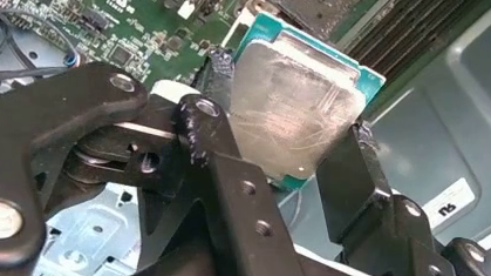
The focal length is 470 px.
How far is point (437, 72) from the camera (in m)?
0.30
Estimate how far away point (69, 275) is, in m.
0.32
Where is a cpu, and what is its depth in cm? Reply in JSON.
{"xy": [293, 102], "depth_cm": 13.8}
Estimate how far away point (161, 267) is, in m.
0.07
